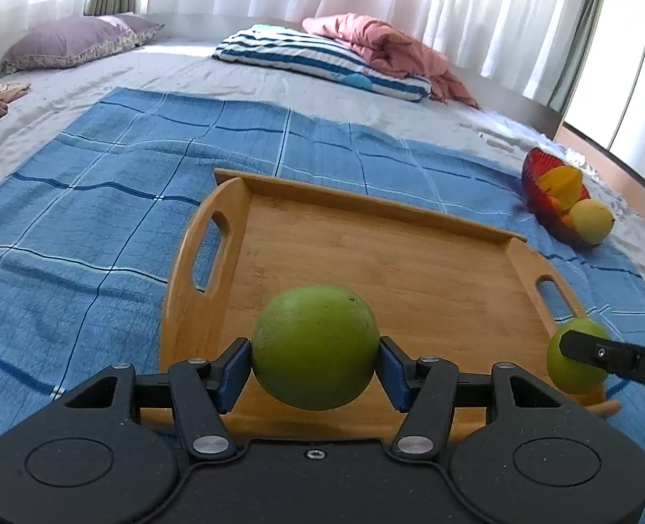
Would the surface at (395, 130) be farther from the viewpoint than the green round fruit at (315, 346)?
Yes.
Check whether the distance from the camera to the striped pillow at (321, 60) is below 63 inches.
Yes.
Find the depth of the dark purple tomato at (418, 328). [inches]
I don't see a dark purple tomato.
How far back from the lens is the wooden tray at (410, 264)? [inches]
12.2 inches.
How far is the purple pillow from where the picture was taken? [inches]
27.3 inches.
